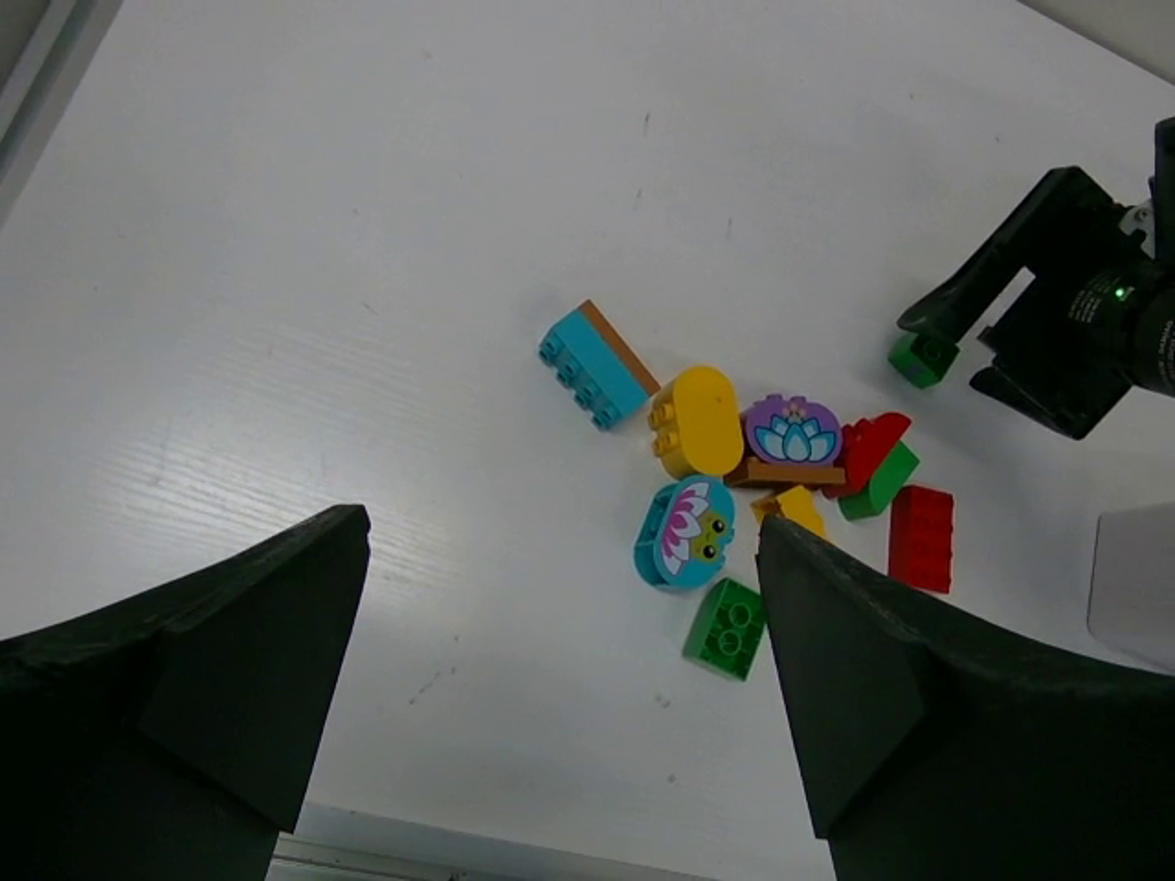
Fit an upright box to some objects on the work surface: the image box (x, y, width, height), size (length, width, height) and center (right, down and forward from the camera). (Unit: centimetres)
blue toy block: [633, 475, 101, 118]; [6.3, 4.4, 3.2]; [5.0, 5.2, 39.6] cm
blue toy block: [538, 310, 112, 119]; [6.2, 2.9, 3.1]; [-0.1, -3.5, 39.9] cm
brown toy block: [725, 457, 120, 31]; [6.5, 1.2, 3.2]; [11.1, 2.2, 42.0] cm

